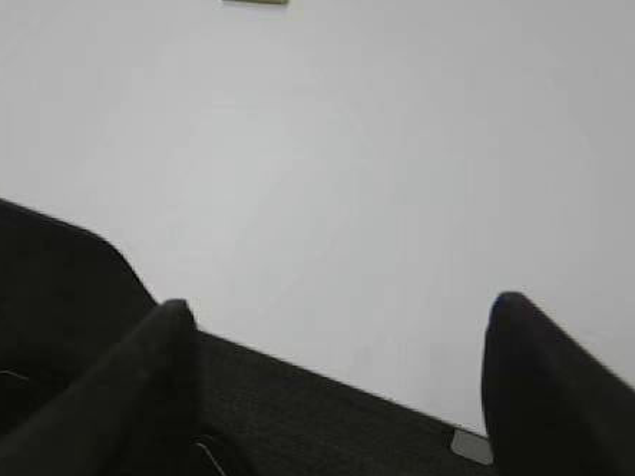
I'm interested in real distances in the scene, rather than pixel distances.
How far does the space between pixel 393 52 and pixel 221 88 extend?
86mm

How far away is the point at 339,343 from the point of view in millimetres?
308

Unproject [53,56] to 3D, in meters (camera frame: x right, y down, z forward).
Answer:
(-0.127, -0.088, 0.346)

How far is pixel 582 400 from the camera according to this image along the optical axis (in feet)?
0.276

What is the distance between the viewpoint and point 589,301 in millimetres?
309

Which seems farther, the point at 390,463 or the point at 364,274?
the point at 390,463

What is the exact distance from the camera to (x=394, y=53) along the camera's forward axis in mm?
342

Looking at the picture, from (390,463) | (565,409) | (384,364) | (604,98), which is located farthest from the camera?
(390,463)

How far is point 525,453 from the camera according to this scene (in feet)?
0.329

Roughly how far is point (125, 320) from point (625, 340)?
0.830m

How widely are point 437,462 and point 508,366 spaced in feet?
3.045

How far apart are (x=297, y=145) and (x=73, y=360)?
78.7cm

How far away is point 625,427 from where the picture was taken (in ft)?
0.258

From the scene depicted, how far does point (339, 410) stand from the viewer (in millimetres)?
994

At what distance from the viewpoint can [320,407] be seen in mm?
995

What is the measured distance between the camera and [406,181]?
325mm

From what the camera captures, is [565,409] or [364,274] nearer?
[565,409]

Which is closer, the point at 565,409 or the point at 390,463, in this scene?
the point at 565,409

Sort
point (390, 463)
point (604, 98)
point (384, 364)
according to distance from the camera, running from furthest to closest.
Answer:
point (390, 463)
point (604, 98)
point (384, 364)

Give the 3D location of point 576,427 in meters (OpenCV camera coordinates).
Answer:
(0.030, 0.022, 0.081)

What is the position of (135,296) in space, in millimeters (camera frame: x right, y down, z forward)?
(-260, 82, 1032)

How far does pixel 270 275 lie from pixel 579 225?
0.143 meters

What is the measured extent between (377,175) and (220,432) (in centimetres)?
74.4
